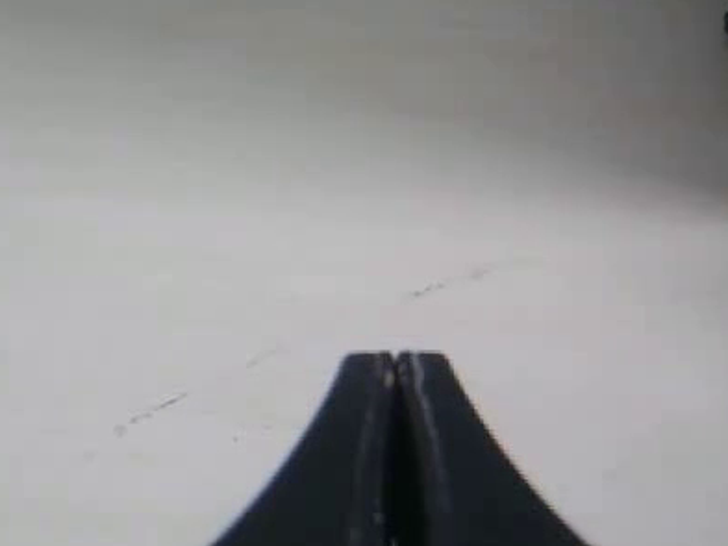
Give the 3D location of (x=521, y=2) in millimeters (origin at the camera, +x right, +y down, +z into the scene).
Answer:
(107, -184, 603)

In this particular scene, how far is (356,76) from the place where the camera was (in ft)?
1.735

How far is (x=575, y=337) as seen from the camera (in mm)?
367

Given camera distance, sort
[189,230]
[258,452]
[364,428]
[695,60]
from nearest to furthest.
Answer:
[364,428]
[258,452]
[189,230]
[695,60]

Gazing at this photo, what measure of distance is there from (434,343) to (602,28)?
0.995ft

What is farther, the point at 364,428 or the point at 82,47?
the point at 82,47

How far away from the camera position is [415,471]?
91 mm

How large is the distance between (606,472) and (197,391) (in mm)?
150

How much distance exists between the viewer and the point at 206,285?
393mm

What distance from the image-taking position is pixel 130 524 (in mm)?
309

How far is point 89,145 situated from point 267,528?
0.429 metres

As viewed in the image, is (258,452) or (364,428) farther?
(258,452)

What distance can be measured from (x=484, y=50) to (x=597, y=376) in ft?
0.875

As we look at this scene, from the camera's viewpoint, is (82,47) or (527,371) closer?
(527,371)

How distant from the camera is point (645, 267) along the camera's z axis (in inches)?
15.68

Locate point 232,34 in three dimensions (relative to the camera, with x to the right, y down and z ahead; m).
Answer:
(-0.084, -0.152, 0.571)

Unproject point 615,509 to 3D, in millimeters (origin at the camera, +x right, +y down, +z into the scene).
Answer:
(83, 77, 309)

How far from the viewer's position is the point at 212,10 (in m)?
0.597

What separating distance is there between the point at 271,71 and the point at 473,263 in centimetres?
20.4

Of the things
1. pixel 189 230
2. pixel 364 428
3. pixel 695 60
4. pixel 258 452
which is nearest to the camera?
pixel 364 428

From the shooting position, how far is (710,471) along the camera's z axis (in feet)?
1.049

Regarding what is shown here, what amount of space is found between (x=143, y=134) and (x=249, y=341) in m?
0.169

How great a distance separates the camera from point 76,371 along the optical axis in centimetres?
35.9
